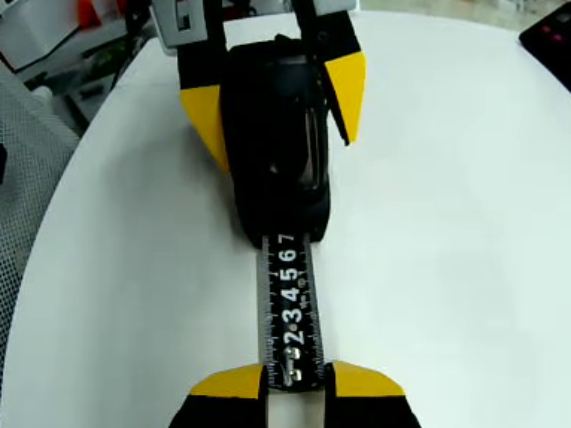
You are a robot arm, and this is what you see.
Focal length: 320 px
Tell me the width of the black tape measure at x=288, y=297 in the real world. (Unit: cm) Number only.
2.3
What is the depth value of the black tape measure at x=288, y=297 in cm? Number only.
13.3
